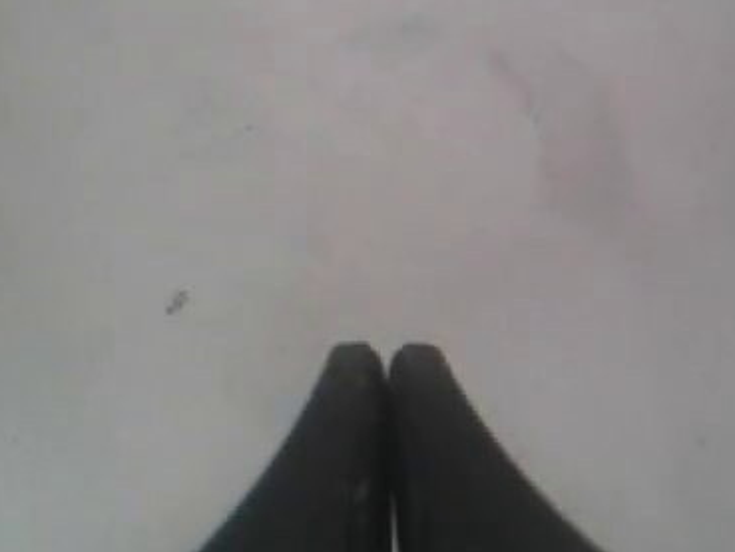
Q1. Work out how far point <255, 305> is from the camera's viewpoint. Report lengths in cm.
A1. 27.0

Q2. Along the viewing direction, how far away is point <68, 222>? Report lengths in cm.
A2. 27.2

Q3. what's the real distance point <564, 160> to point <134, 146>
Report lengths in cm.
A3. 12.8

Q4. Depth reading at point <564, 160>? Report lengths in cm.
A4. 29.6

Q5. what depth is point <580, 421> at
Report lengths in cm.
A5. 27.0

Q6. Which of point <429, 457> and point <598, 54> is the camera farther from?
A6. point <598, 54>

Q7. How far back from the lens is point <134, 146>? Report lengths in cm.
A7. 28.1

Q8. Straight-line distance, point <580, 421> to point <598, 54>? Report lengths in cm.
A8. 11.8

